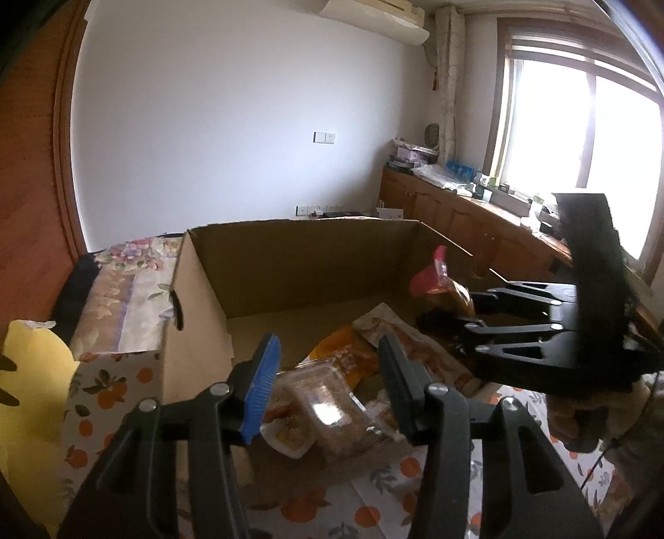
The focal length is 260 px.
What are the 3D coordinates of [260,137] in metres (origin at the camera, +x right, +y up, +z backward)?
(-0.491, 0.974, -1.568)

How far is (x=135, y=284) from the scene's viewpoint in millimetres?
663

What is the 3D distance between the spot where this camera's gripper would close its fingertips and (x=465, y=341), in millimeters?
88

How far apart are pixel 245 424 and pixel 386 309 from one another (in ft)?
0.926

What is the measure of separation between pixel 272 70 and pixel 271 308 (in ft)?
5.868

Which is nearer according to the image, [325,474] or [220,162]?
[325,474]

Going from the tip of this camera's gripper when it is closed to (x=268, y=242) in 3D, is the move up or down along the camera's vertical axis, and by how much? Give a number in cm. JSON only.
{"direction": "up", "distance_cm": 7.1}

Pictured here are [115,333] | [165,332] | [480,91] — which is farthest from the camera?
[480,91]

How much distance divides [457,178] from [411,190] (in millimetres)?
390

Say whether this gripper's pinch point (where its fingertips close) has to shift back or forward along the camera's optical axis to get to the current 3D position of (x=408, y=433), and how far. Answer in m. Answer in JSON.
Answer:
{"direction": "back", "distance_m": 0.063}

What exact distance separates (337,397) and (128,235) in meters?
2.045

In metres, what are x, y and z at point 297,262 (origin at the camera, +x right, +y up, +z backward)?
(-0.039, 0.016, -0.303)

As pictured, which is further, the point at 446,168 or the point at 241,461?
the point at 446,168

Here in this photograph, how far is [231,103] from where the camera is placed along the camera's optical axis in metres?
1.343

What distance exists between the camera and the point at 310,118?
5.327 feet

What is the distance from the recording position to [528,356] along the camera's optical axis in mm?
105

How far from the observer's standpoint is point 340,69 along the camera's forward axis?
4.790 feet

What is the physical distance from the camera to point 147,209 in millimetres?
1461

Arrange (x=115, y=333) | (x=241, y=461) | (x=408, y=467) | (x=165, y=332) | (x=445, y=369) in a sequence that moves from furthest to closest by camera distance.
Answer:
(x=115, y=333)
(x=445, y=369)
(x=408, y=467)
(x=241, y=461)
(x=165, y=332)

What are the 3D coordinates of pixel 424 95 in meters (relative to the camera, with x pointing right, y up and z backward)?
(0.864, 1.645, -1.798)

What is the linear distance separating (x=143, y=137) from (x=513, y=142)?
2.670 metres

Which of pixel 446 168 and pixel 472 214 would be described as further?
pixel 446 168

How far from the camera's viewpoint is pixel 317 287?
33.6cm

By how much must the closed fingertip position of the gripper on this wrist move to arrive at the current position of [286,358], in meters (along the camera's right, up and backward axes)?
(-0.048, -0.056, -0.137)

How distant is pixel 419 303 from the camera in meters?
0.355

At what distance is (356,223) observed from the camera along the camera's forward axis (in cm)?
30.7

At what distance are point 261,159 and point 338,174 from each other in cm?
64.4
